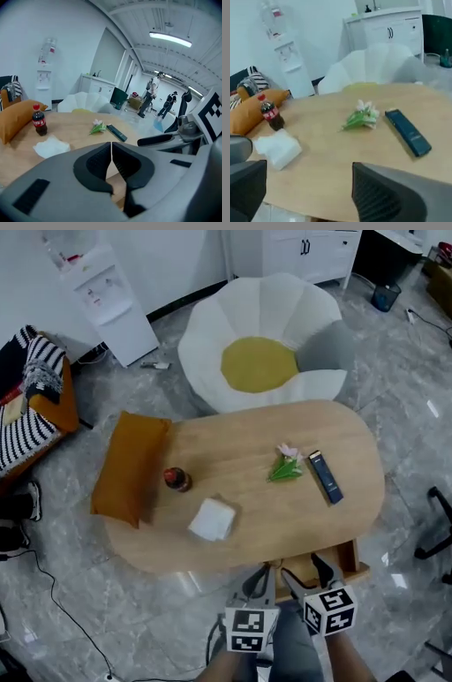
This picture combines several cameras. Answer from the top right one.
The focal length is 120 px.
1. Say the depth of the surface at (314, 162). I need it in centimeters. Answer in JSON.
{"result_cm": 31.1}
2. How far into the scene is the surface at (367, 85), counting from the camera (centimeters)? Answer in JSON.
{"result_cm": 109.7}
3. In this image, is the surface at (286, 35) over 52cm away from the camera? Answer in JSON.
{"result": true}
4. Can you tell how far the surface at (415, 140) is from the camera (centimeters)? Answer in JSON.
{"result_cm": 29.2}
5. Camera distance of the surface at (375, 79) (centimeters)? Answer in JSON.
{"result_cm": 111.0}
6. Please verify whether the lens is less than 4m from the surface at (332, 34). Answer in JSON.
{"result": true}
